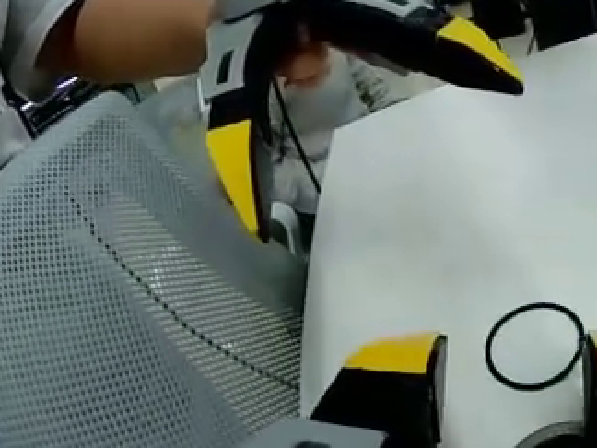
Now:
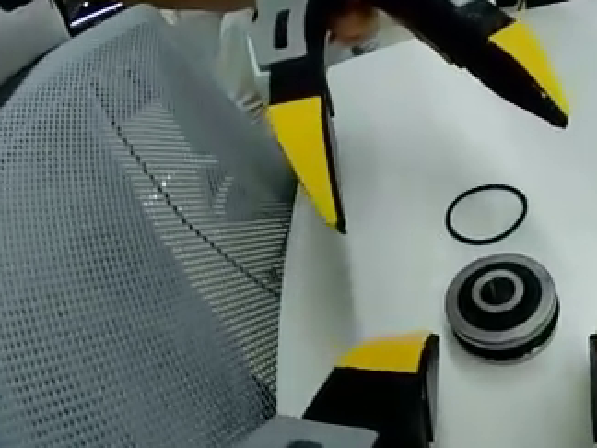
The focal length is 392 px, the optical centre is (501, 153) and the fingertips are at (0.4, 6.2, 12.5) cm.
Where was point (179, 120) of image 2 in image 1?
[162, 219]
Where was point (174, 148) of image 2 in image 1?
[160, 249]
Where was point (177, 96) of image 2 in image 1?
[157, 190]
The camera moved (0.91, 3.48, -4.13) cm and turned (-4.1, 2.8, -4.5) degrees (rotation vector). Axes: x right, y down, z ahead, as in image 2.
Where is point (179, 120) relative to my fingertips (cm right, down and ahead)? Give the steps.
Match in image 1: (162, 219)
Lens distortion: too large to triangulate
Depth ≈ 18.2 cm
Right of the camera ≈ -20.1 cm
Down from the camera ≈ -2.1 cm
Offset = (right, down, depth) - fingertips = (-20.1, -2.1, 18.2) - (0.4, 6.2, 12.5) = (-20.5, -8.3, 5.7) cm
If I closed now, would that point be between the fingertips? no
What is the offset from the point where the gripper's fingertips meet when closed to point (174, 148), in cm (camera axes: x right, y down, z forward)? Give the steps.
Match in image 1: (160, 249)
Lens distortion: too large to triangulate
Depth ≈ 17.0 cm
Right of the camera ≈ -19.3 cm
Down from the camera ≈ -0.3 cm
Offset = (right, down, depth) - fingertips = (-19.3, -0.3, 17.0) - (0.4, 6.2, 12.5) = (-19.7, -6.5, 4.5) cm
If I closed now, would that point be between the fingertips? no
